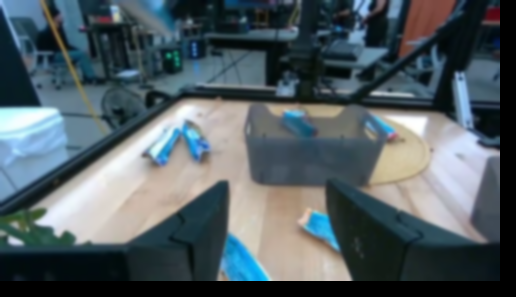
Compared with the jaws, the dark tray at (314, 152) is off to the right.
